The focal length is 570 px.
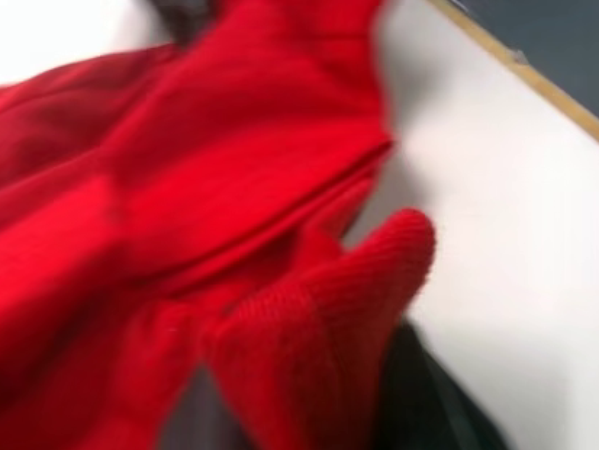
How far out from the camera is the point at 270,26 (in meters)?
0.145

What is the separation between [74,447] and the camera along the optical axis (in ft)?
0.296

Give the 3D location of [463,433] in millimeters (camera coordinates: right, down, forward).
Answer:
(17, 22, 61)

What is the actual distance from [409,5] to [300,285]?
0.150 metres

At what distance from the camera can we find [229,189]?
119 mm

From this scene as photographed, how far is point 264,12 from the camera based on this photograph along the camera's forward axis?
0.148 meters

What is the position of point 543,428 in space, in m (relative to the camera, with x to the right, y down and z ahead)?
(0.040, 0.034, 0.096)

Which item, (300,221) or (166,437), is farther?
(300,221)

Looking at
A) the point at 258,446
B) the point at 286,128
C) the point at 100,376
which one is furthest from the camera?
the point at 286,128

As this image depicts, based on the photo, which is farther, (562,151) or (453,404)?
(562,151)

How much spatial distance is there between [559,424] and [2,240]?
0.342 feet

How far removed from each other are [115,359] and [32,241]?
27 millimetres

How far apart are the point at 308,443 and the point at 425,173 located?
0.090 metres

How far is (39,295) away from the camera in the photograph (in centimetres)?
9.3

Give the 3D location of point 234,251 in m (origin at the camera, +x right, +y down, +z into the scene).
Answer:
(-0.013, 0.005, 0.111)

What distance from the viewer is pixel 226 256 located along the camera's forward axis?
0.362 feet

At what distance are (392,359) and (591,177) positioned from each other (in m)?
0.080

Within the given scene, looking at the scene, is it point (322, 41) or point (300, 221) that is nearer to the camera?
point (300, 221)

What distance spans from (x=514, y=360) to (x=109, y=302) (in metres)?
0.075

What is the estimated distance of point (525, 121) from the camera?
141 mm

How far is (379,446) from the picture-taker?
0.206 ft

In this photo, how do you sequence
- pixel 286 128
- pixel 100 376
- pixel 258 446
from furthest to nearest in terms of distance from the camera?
pixel 286 128, pixel 100 376, pixel 258 446

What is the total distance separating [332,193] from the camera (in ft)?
0.401
